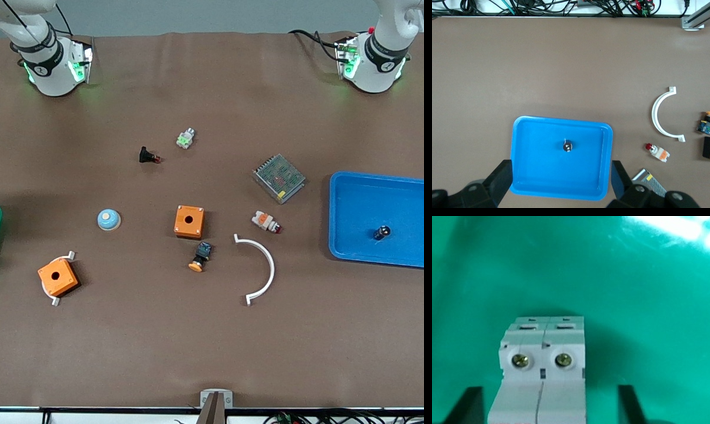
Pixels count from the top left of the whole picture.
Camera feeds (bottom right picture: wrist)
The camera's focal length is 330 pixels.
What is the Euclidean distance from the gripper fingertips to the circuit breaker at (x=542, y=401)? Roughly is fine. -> approx 4 cm
